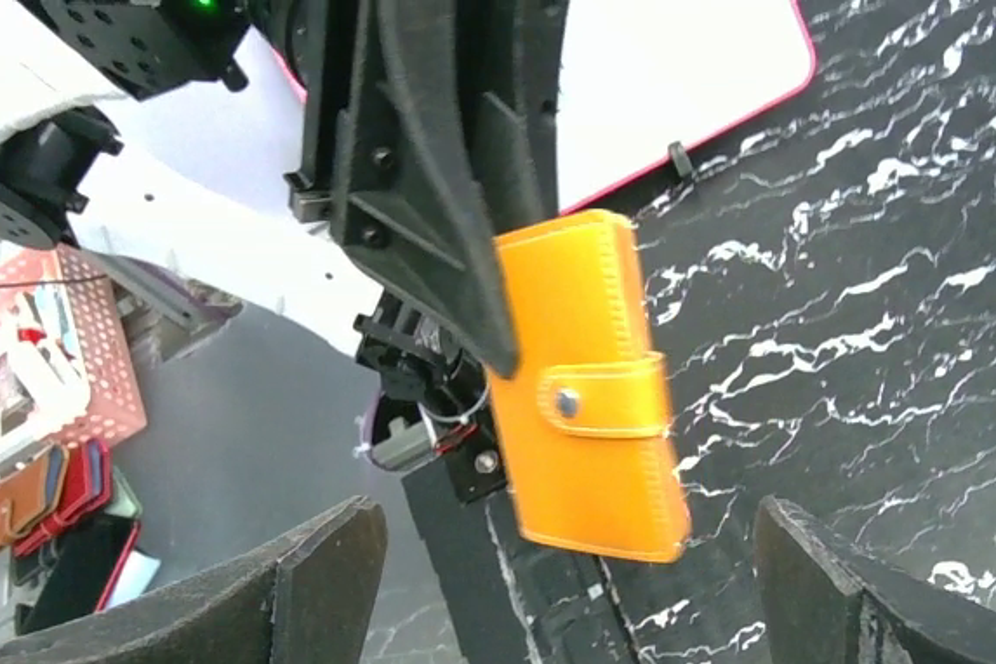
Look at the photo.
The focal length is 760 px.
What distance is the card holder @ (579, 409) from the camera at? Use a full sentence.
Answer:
The camera is separated from the card holder @ (579, 409) by 22.5 cm.
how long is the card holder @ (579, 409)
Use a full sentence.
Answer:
The estimate for the length of the card holder @ (579, 409) is 10.3 cm.
